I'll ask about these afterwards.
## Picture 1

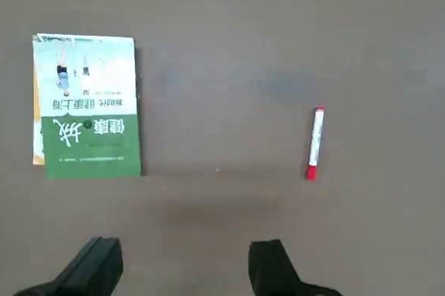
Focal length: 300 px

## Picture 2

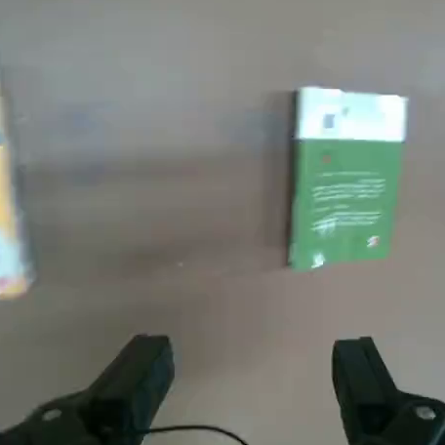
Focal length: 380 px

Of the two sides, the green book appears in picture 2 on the right.
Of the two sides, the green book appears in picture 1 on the left.
